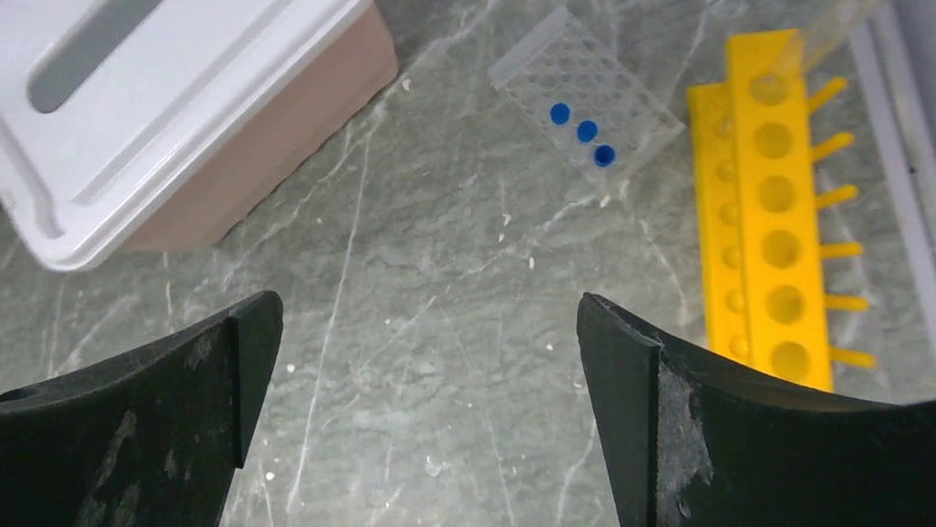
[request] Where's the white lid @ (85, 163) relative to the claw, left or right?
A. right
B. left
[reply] B
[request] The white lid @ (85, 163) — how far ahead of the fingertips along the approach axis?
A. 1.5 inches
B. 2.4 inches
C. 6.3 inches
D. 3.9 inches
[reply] C
